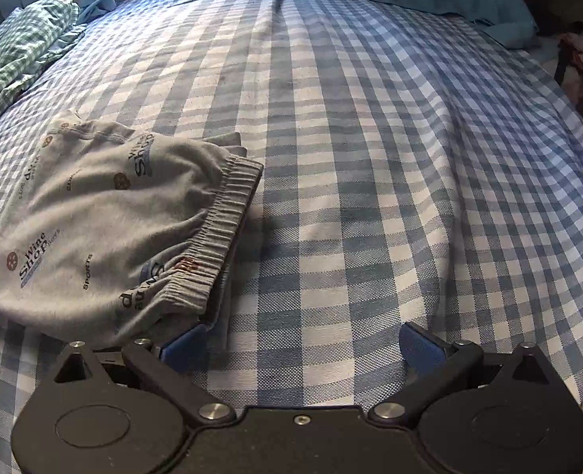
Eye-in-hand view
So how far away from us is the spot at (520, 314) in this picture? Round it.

The spot at (520, 314) is at a depth of 18 centimeters.

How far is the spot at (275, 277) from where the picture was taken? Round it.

The camera is separated from the spot at (275, 277) by 20 centimeters.

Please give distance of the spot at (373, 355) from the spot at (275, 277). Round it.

Taking depth into account, the spot at (373, 355) and the spot at (275, 277) are 8 centimeters apart.

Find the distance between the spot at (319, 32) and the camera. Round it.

In this image, the depth of the spot at (319, 32) is roughly 41 centimeters.

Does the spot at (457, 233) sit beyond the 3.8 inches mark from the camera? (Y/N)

Y

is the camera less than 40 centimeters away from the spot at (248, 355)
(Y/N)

Y

